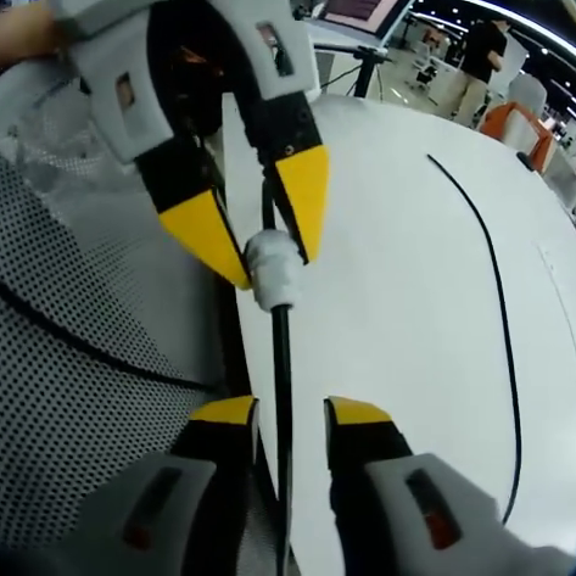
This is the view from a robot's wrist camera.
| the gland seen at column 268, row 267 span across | 0.022 metres |
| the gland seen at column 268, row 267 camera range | 0.100 metres |
